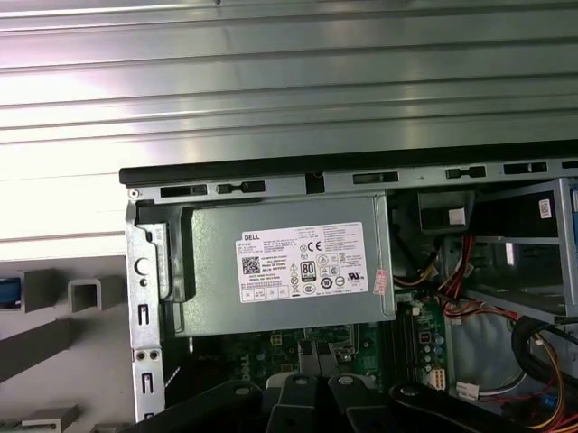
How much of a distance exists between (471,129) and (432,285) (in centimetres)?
17.9

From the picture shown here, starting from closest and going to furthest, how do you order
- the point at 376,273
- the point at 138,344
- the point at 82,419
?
the point at 138,344, the point at 376,273, the point at 82,419

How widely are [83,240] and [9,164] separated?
4.41 inches

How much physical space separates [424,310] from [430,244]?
0.221 ft

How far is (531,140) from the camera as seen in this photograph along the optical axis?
387 mm

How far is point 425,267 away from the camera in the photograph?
0.307 metres

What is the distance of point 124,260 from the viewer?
1.194ft

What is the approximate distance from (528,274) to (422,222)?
0.223 m

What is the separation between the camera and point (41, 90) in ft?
1.225

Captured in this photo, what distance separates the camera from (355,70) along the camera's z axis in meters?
0.383

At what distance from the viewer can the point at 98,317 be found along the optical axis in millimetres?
359

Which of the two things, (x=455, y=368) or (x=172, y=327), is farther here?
(x=455, y=368)

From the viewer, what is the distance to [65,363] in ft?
1.164

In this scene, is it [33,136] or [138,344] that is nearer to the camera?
[138,344]

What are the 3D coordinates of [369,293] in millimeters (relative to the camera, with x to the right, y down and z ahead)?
(49, 44, 216)

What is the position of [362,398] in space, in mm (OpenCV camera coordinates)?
(21, 52, 104)

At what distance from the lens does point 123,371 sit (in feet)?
1.172
